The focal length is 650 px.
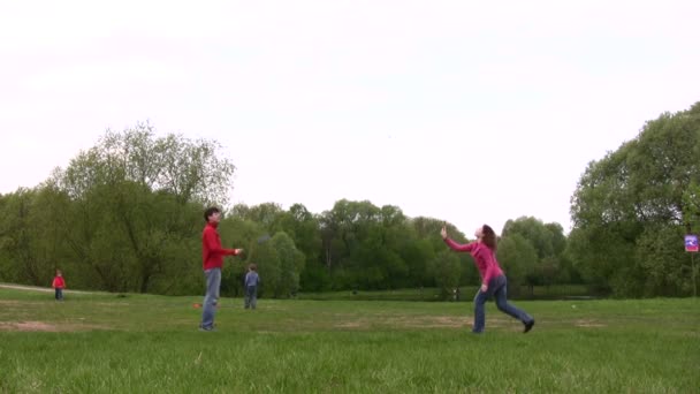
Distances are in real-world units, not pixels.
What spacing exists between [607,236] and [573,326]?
137 feet

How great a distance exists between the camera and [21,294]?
34812mm

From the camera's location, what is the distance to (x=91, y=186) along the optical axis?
53.4 m

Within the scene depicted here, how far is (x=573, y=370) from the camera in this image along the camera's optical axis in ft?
20.1

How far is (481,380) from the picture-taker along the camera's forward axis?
5449 mm

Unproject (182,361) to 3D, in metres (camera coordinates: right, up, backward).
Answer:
(-1.65, -1.62, -6.43)

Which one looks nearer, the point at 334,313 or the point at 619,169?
the point at 334,313

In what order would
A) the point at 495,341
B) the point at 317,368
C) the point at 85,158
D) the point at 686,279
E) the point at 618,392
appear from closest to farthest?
the point at 618,392, the point at 317,368, the point at 495,341, the point at 686,279, the point at 85,158

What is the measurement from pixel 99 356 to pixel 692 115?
5301 cm

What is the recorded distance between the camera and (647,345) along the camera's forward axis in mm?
9422

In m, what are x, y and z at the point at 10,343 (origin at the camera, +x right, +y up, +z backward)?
(-4.42, -1.92, -8.49)

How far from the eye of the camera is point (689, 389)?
533cm

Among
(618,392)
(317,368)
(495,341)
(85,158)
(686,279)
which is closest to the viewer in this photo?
(618,392)

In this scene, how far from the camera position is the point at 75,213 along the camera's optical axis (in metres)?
54.0

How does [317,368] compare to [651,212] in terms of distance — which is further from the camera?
[651,212]

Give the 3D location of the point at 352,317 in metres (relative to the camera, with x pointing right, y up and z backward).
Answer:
(0.08, -3.33, -18.03)

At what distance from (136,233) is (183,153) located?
7590 millimetres

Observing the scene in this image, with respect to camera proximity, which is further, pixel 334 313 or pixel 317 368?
pixel 334 313

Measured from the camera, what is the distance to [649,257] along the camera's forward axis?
4753cm

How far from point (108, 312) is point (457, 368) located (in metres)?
15.3

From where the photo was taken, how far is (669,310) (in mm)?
22578

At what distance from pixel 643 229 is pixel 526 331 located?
4539 centimetres

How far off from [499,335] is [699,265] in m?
39.5
